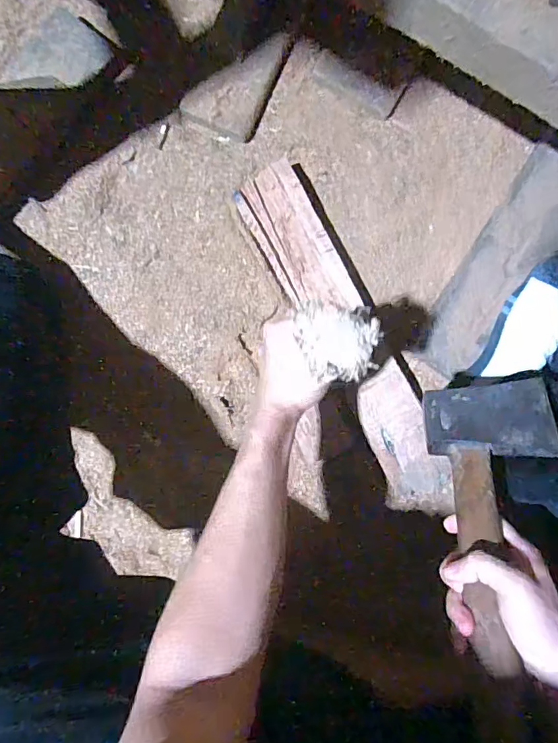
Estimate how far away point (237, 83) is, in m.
0.612
